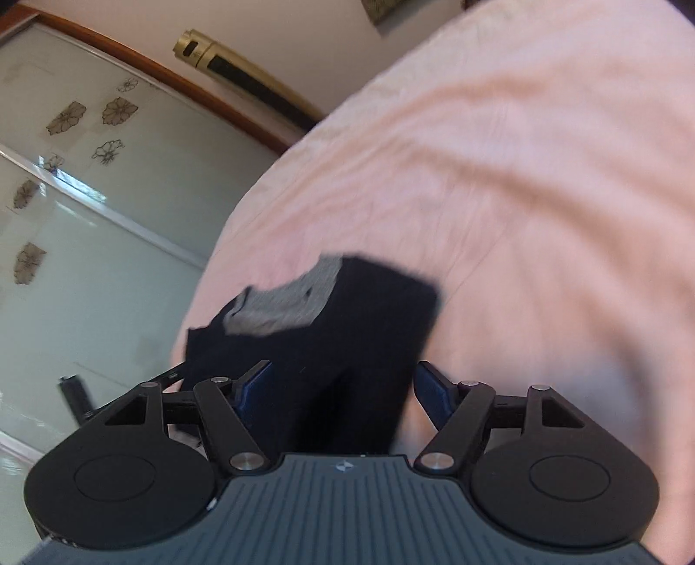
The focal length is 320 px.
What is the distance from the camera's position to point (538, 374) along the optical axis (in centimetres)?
11.6

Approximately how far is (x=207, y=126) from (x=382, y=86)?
112.5 centimetres

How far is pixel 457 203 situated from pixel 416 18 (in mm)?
1127

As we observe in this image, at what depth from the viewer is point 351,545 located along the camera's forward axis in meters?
0.037

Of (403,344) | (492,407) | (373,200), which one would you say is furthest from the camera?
(373,200)

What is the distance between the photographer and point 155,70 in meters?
1.011

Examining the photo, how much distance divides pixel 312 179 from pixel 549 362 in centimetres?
36.9

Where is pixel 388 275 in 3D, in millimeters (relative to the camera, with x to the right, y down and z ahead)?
(27, -11, 208)

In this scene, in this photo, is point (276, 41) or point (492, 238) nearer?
point (492, 238)

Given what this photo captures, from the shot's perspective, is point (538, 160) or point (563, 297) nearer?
point (563, 297)

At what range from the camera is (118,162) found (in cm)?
87.8

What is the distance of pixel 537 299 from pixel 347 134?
1.131 feet

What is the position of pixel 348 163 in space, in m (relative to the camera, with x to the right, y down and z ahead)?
(0.002, -0.146, 0.347)

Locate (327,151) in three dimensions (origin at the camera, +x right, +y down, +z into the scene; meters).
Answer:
(-0.025, -0.194, 0.419)

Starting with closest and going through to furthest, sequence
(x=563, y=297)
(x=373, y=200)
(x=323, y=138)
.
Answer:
(x=563, y=297) → (x=373, y=200) → (x=323, y=138)

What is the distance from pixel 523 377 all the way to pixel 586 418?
0.185 feet

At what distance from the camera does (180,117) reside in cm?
111.2

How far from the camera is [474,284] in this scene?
161 millimetres

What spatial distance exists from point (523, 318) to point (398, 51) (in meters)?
1.229

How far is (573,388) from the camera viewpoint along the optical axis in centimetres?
10.0

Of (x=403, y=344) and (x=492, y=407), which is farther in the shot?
(x=403, y=344)

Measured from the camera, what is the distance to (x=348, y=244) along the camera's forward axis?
10.80 inches

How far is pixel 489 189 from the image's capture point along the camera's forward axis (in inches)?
6.94
